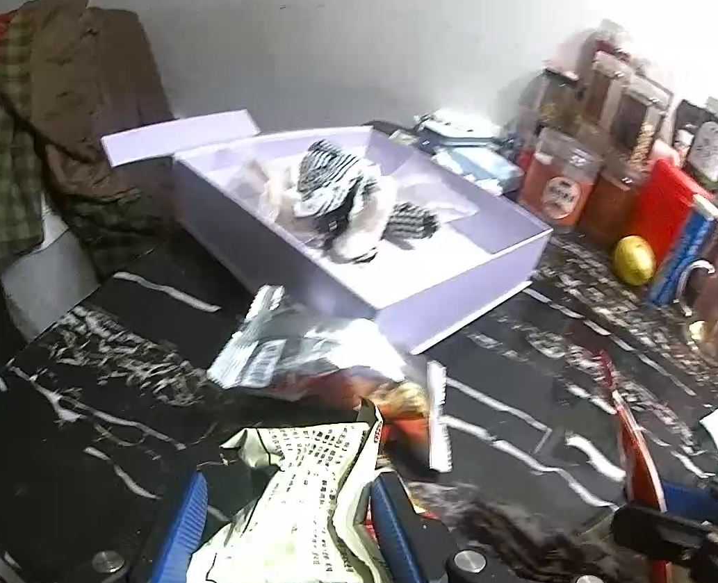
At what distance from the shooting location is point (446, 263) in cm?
35.9

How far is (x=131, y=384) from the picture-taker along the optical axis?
0.204m

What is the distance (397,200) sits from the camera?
1.211 feet

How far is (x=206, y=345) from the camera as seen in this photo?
0.782ft

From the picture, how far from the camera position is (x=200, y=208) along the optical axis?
0.303 metres

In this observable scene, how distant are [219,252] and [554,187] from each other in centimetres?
39.0

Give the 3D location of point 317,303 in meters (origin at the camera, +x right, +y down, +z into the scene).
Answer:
(-0.022, 0.006, 0.232)

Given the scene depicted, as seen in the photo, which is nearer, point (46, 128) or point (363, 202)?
point (363, 202)

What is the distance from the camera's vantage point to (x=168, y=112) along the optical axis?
817mm

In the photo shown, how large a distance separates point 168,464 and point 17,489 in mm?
81

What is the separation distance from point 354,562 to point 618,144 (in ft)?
1.848

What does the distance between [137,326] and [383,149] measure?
1.028 feet

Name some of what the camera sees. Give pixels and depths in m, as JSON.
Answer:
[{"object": "black marble table", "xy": [62, 427], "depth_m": 0.172}, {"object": "crumpled pale snack packet", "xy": [300, 518], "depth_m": 0.094}, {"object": "silvery packet", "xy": [286, 351], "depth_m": 0.183}, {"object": "open white box", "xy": [425, 309], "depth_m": 0.240}, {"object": "yellow fruit", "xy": [634, 260], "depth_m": 0.424}]

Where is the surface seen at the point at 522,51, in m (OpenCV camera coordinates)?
(0.280, -0.400, 0.586)

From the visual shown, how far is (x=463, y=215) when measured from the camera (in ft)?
1.274

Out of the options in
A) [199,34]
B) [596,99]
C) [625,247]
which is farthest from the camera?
[199,34]

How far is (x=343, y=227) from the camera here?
0.310 m

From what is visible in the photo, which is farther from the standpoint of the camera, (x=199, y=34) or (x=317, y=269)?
(x=199, y=34)
